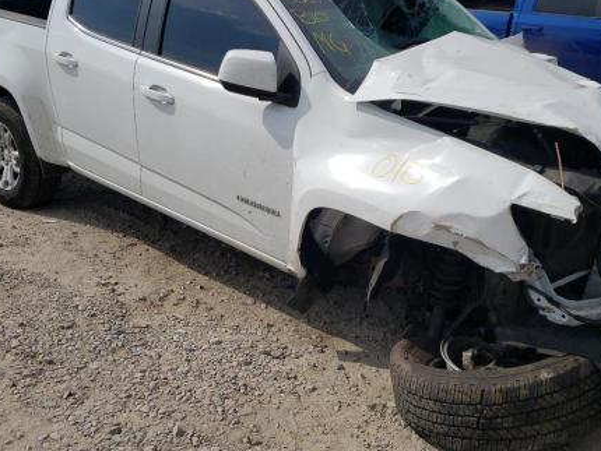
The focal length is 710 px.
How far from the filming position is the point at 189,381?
3.27m

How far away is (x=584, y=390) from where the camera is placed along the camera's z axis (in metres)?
2.63

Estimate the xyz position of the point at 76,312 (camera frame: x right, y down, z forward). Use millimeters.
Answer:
(-1198, 460, 3842)

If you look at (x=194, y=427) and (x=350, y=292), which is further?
(x=350, y=292)

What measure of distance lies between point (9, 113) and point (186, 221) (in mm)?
1835

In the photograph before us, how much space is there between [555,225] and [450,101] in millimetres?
646

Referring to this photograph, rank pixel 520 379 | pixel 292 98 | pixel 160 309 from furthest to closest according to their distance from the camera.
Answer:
pixel 160 309 > pixel 292 98 > pixel 520 379

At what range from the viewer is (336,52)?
3292 millimetres

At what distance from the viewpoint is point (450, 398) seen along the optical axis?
269cm

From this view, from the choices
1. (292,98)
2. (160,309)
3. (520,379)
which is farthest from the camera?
(160,309)

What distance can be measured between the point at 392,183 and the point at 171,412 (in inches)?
53.3

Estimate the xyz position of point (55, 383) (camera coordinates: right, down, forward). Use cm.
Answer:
(-110, 70, 324)

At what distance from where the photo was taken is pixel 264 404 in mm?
3151

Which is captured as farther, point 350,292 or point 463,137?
point 350,292

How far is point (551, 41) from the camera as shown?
8715 mm

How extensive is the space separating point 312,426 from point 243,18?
6.49 ft

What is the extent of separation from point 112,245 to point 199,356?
5.00ft

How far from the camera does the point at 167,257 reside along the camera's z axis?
14.8 feet

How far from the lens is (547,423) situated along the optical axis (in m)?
2.63

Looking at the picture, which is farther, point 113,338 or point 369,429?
point 113,338

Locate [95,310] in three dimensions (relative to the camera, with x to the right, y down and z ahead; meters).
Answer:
(-1.10, 0.46, 3.86)

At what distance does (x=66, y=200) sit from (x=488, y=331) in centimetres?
366

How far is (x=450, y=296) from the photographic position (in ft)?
9.78
